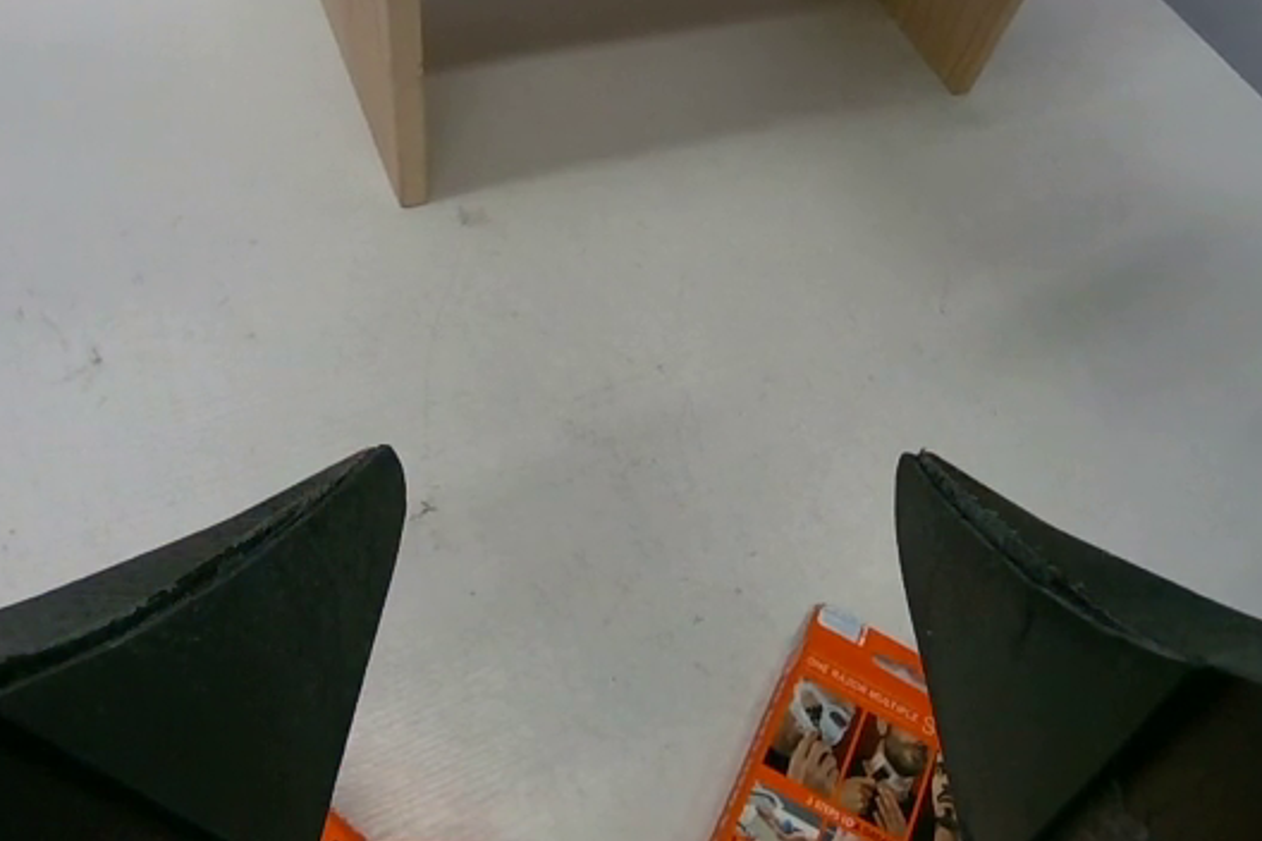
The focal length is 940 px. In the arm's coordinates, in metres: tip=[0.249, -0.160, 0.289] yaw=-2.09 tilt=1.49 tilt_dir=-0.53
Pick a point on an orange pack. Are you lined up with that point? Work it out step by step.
Orange pack: at (840, 825)
Spot straight below the gripper: (536, 781)
Gap right in the image ≈ 0.117 m
Gap up in the image ≈ -0.014 m
Image right, in the arm's axes = (cos(yaw), sin(yaw)) = (cos(-2.09), sin(-2.09)) = (-0.496, -0.868)
Image up, in the arm's axes = (-sin(yaw), cos(yaw)) = (0.868, -0.496)
Move = gap right × image right + gap up × image up = 0.117 × (-0.496, -0.868) + (-0.014) × (0.868, -0.496) = (-0.070, -0.095) m
Target = tip + move = (0.249, -0.160) + (-0.070, -0.095) = (0.179, -0.255) m
Length of the move = √((-0.070)² + (-0.095)²) = 0.118 m
Lined up (within 0.02 m)? 0.118 ≥ 0.02, so no
